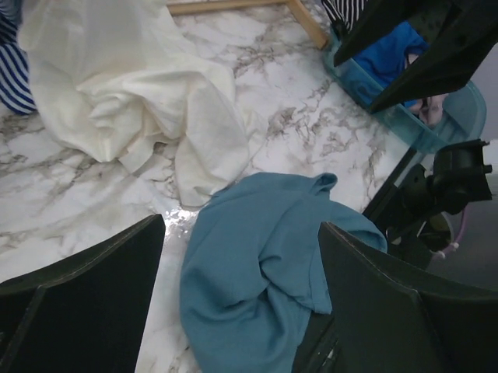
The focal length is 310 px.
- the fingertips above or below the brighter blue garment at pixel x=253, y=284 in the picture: above
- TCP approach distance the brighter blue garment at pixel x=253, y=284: 5.1 cm
